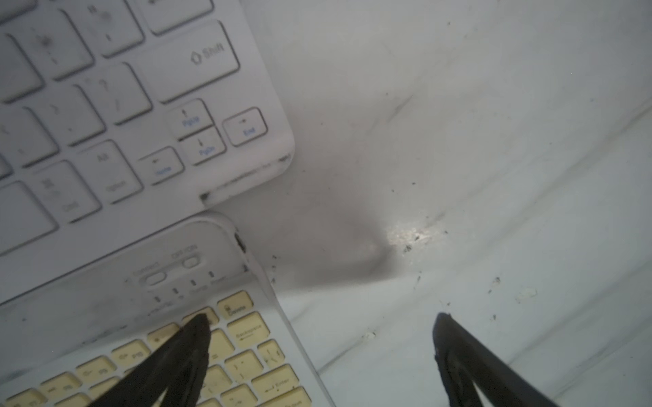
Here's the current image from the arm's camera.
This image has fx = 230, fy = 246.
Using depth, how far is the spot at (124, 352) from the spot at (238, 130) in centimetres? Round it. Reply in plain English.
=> The distance from the spot at (124, 352) to the spot at (238, 130) is 11 centimeters.
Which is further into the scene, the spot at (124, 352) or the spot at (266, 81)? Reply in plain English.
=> Seen from the camera, of the spot at (124, 352) and the spot at (266, 81) the further one is the spot at (124, 352).
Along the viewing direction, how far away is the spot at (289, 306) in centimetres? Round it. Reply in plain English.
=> In camera coordinates, the spot at (289, 306) has a depth of 11 centimeters.
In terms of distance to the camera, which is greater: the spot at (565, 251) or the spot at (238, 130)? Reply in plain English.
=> Between the spot at (565, 251) and the spot at (238, 130), the object deeper in the scene is the spot at (565, 251).
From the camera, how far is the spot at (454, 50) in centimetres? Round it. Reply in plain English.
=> Relative to the camera, the spot at (454, 50) sits at a depth of 9 centimeters.
